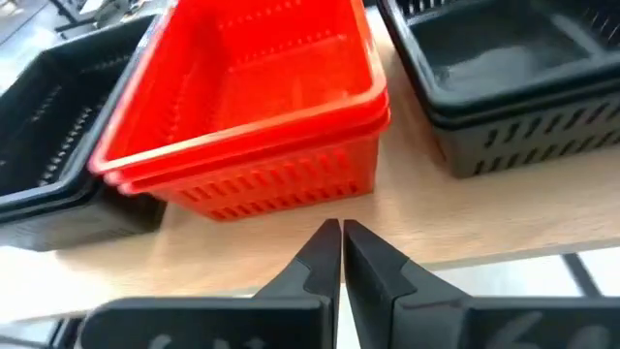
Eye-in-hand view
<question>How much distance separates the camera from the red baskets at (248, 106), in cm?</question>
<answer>21.4 centimeters.</answer>
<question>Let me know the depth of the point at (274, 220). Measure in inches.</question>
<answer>Maybe 6.4 inches.</answer>
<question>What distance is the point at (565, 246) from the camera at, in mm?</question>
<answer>Maybe 120 millimeters.</answer>
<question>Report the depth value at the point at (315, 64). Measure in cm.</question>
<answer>The point at (315, 64) sits about 21.9 centimeters away.</answer>
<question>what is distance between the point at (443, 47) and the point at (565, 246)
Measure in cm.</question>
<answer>The distance is about 13.7 centimeters.</answer>
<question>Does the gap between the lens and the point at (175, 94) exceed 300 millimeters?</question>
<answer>no</answer>
